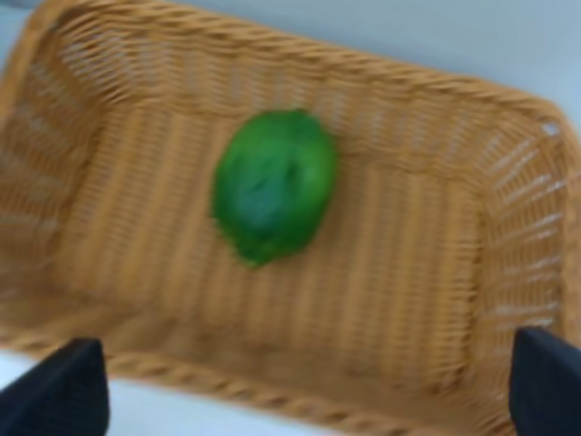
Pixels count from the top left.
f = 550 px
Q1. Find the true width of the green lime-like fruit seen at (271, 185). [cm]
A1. Around 5.7 cm across.

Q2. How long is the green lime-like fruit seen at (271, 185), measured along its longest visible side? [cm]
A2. Probably 8.3 cm.

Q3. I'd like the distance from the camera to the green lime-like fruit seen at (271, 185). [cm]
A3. Looks like 26.1 cm.

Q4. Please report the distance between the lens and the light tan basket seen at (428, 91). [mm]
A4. I'd say 298 mm.

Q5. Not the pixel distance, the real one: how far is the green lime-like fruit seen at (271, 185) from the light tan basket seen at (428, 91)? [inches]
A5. ~4.2 in

